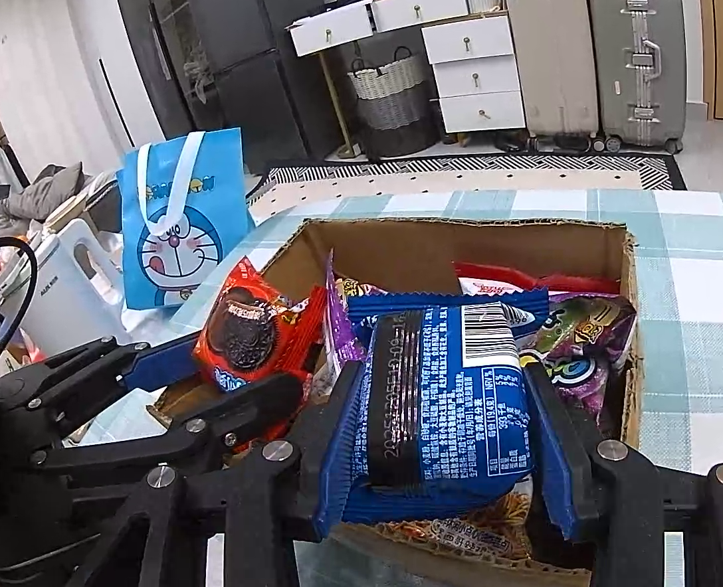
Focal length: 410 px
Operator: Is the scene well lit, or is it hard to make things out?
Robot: It is brightly and evenly lit, and most things are easy to make out.
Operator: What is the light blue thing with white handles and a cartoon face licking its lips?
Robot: A Doraemon gift bag
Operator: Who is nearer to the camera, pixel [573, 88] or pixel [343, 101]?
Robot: pixel [573, 88]
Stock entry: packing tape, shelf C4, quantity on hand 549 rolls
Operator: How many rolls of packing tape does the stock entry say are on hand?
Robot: 549 rolls
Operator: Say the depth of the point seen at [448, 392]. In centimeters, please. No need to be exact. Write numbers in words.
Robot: ten centimetres
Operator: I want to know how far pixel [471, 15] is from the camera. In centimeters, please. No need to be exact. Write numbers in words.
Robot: one hundred twenty-seven centimetres
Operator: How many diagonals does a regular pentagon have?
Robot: A regular pentagon has five diagonals.
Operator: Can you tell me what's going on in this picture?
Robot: Black robotic grippers with blue-lined jaws are at work over a cardboard box of packaged snacks on a checked tablecloth, with one packet held up in front, in a room with drawers and suitcases behind.
